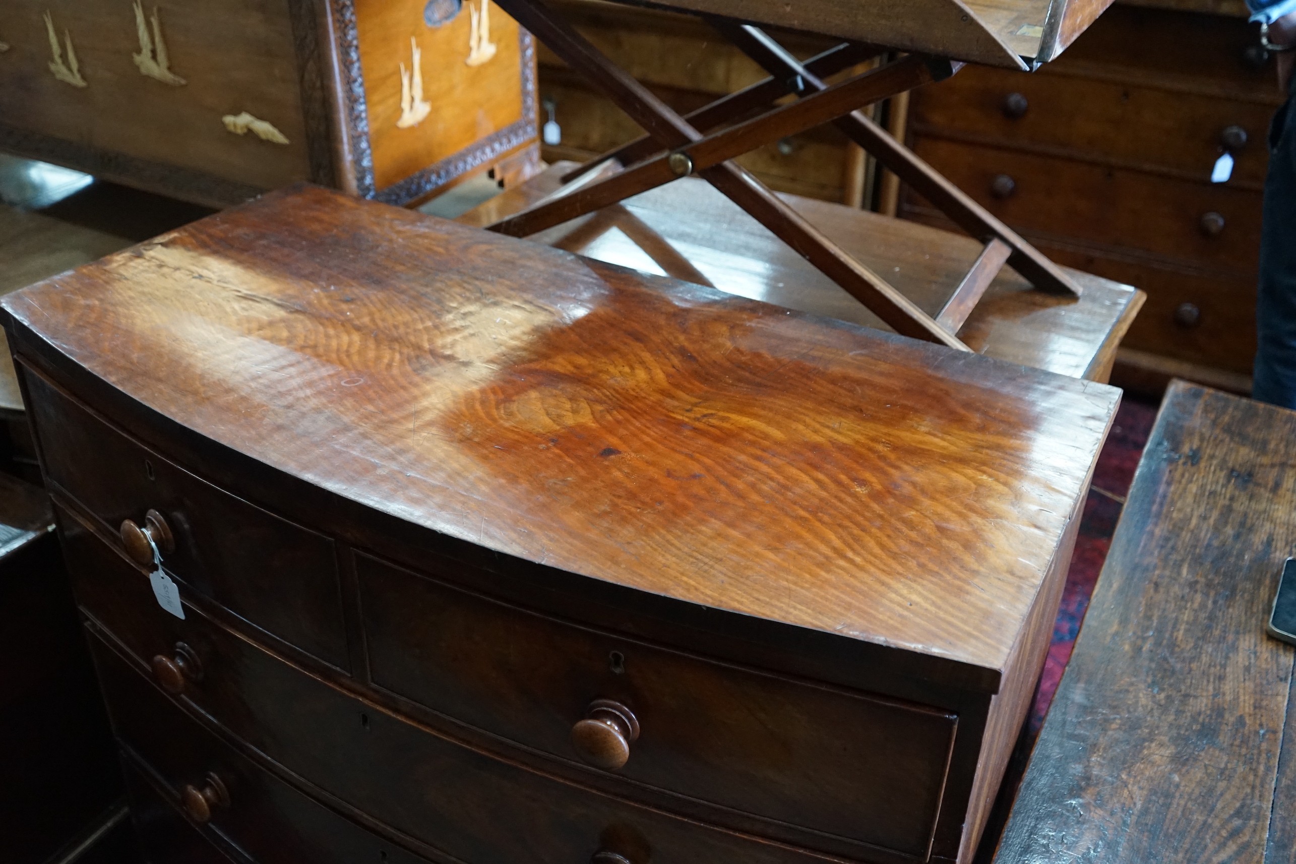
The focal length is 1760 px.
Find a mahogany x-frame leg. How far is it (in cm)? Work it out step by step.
Pixel: (910, 171)
Opposite edges: (708, 18), (1078, 296)
Apparent span = √((1078 - 708)² + (296 - 18)²) = 463 px
Real span ≈ 65.0 cm
Depth = focal length · real span / apparent span = 1760 · 65.0 / 463 = 247.1 cm
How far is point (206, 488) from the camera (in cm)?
201.5
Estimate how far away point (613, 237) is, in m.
2.533
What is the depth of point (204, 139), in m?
2.657
